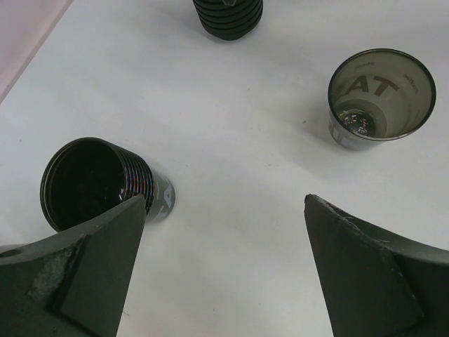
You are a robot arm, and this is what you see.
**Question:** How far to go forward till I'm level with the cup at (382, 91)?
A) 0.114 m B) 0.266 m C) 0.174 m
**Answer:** C

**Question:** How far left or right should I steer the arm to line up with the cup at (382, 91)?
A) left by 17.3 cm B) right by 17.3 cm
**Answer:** B

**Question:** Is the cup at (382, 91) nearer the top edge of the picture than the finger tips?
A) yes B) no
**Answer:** A

